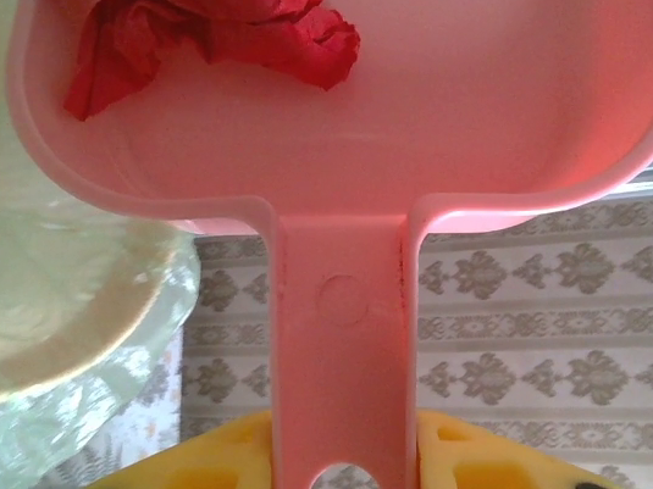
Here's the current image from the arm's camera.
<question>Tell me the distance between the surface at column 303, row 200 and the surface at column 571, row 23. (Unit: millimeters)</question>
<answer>Roughly 80 mm</answer>
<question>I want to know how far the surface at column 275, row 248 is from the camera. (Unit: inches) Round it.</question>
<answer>Roughly 3 in</answer>
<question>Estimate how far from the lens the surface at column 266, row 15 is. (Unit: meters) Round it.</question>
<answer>Roughly 0.12 m</answer>
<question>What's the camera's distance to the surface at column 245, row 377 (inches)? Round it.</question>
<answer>Roughly 29 in</answer>
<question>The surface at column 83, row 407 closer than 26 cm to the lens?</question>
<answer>Yes</answer>
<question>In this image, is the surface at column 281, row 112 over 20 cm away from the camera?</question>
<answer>No</answer>
